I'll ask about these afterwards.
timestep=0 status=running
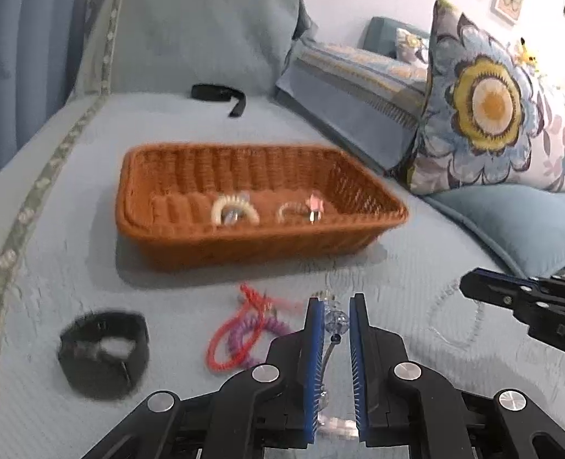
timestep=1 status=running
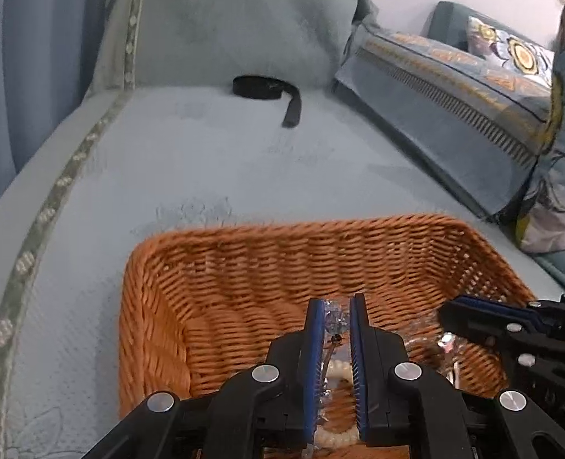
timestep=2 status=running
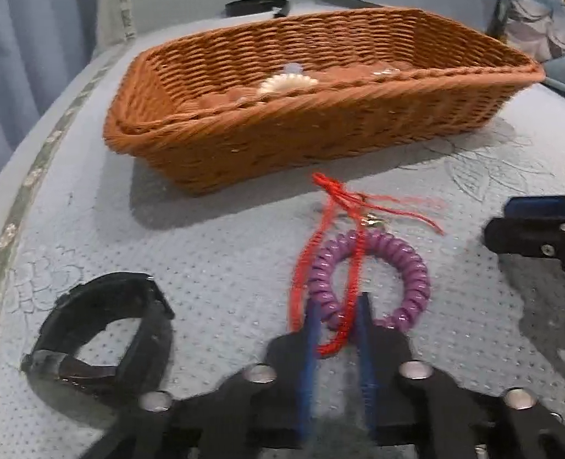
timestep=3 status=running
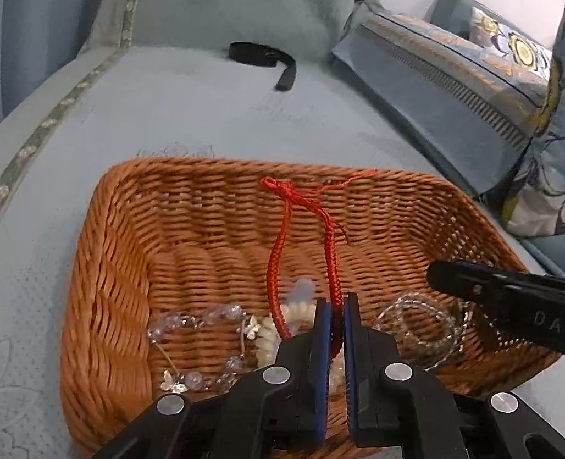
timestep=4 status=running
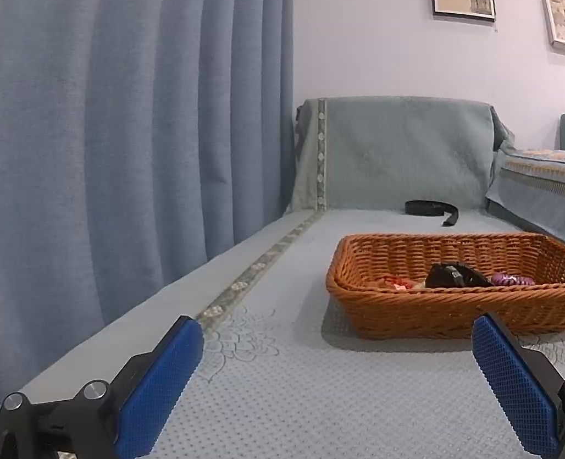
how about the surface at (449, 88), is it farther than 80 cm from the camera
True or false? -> true
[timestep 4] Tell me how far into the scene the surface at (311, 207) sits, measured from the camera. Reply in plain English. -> Close to 126.2 cm.
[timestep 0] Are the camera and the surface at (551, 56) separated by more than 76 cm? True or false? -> true
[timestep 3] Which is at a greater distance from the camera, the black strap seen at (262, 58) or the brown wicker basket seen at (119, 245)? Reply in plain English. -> Farther: the black strap
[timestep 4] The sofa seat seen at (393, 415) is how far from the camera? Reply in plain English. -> Estimated at 19.8 cm.
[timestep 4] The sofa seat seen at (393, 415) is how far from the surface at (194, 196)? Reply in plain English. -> Looks like 62.9 cm.
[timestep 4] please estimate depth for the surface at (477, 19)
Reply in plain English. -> Its depth is about 112.6 cm.
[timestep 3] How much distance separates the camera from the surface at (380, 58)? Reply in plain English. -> Roughly 75.0 cm from the viewpoint.
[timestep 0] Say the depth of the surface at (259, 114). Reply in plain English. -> Around 90.0 cm.
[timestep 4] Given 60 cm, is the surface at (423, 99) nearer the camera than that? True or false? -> false
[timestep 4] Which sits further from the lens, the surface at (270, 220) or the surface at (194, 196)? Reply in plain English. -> The surface at (270, 220), it's more distant.
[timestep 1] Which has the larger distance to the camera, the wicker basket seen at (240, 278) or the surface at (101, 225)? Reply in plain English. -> I think the surface at (101, 225).
